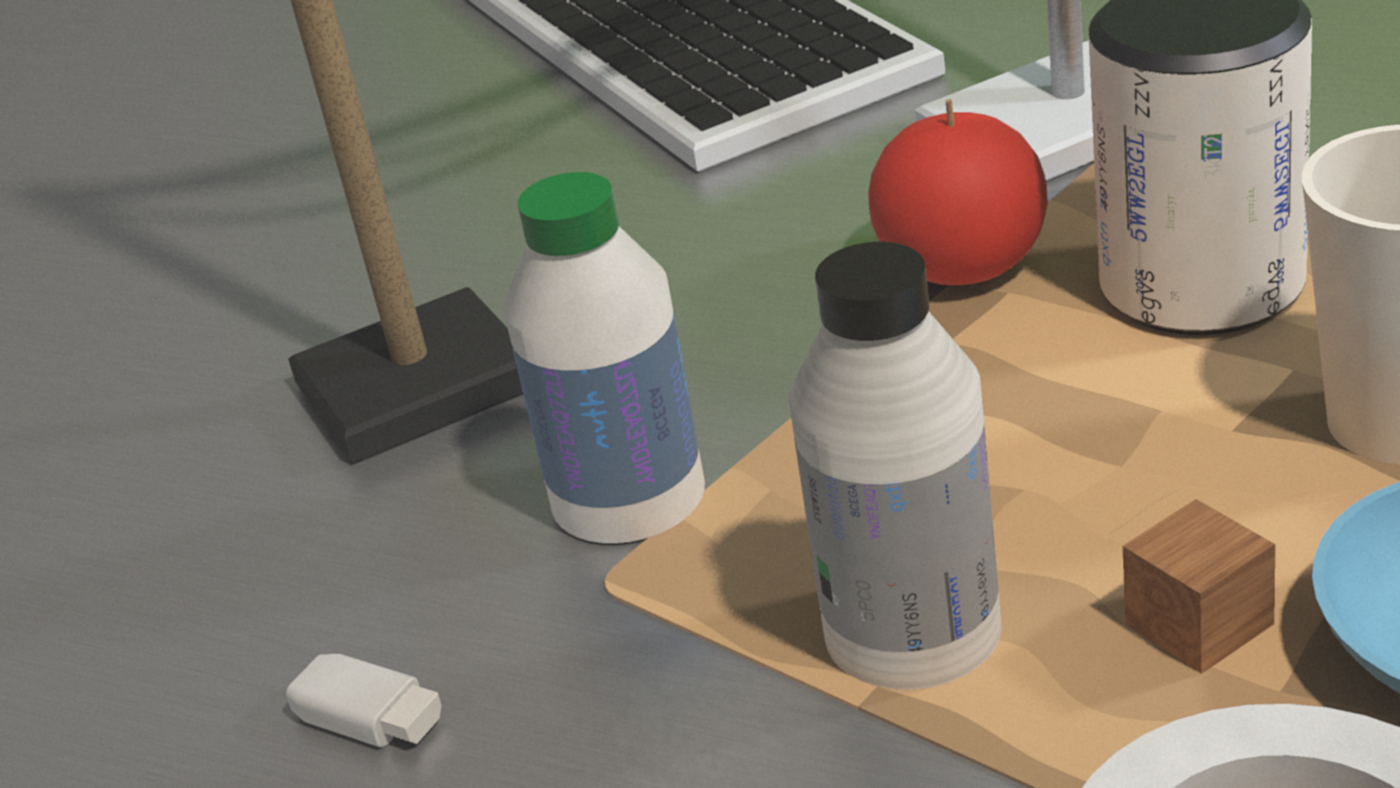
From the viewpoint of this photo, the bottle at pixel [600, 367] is 64.0 centimetres away.
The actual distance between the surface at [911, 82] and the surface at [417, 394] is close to 29.9 centimetres.
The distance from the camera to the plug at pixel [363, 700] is 61.6 centimetres.
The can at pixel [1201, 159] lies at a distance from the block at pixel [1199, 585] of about 17.4 centimetres.
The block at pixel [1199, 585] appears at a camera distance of 57.4 centimetres.
